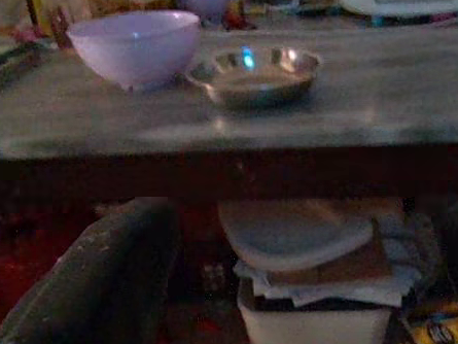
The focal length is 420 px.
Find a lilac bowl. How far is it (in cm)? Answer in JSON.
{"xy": [137, 49], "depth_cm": 42.1}
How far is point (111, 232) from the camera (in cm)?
7.5
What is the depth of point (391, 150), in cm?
36.3
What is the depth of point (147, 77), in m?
0.44
